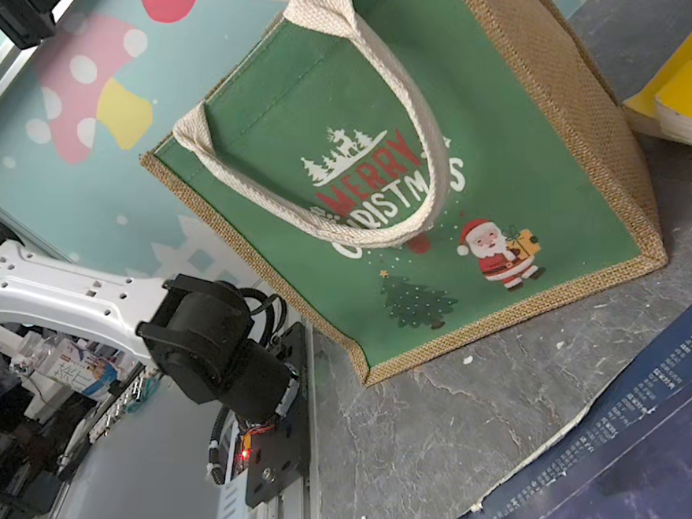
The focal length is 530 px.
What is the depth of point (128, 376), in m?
0.91
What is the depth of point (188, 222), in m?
0.77
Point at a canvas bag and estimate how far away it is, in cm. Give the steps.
Pixel: (324, 176)
Edges: (291, 0), (589, 294)
Span in pixels = sqrt((589 - 291)^2 + (294 - 0)^2) = 419 px
Actual span ≈ 24.5 cm
Distance = focal length * actual span / span in pixels = 530 * 24.5 / 419 = 31.0 cm
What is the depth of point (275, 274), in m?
0.41
